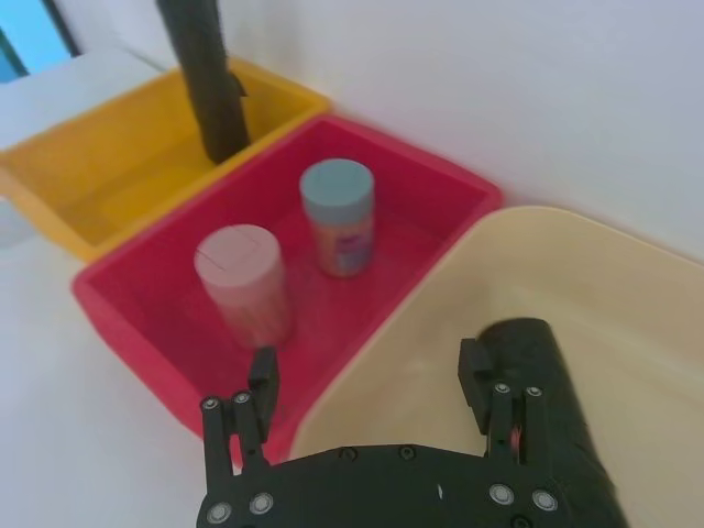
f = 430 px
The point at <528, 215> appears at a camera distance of 28.1 cm.
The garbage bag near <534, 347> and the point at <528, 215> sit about 8.5 cm from each other.
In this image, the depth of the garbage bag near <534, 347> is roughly 25.5 cm.
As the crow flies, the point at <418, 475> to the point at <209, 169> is 39.3 cm.
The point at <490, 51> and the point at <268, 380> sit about 23.6 cm from each other.
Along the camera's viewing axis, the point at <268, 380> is 15.9 cm out.
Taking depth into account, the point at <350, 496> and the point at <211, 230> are 25.9 cm apart.
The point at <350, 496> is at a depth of 10.3 cm.
